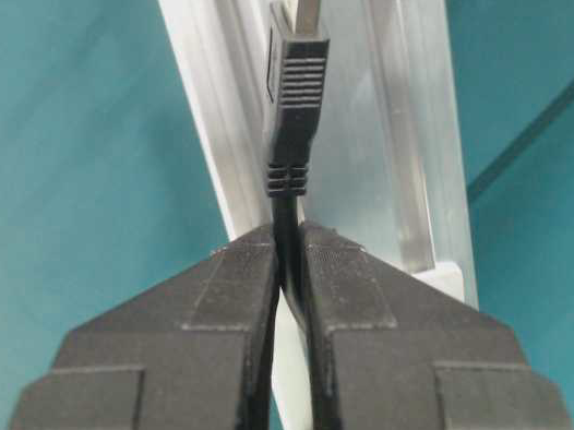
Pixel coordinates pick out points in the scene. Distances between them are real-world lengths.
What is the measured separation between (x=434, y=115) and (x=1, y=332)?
131mm

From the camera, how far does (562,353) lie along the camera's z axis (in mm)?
244

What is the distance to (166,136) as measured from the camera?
181 millimetres

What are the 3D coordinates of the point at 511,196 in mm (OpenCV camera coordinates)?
(67, -5, 212)

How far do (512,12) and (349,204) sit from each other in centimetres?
6.6

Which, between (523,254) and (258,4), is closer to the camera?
(258,4)

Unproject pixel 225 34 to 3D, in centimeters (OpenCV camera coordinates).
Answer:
(-1.4, -4.1, 16.3)

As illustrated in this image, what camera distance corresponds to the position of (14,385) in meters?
0.20

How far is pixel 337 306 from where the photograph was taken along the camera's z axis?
0.10 meters

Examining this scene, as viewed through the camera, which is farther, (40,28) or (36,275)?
(36,275)

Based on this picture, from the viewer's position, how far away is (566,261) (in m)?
0.23

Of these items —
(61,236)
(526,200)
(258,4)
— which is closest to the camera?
(258,4)

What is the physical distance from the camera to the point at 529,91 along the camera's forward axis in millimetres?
198

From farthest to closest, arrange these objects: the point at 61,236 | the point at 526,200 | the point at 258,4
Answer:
the point at 526,200, the point at 61,236, the point at 258,4

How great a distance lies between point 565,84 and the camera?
0.20m

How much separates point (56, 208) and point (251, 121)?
2.19 inches

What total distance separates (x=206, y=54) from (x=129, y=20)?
2.0 centimetres

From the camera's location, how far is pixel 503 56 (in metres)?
0.19

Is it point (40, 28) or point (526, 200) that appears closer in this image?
point (40, 28)

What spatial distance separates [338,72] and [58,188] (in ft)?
0.25

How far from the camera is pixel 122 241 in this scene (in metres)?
0.19

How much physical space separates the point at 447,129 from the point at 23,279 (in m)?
0.12

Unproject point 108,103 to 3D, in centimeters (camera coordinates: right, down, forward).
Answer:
(-4.4, -2.7, 17.4)
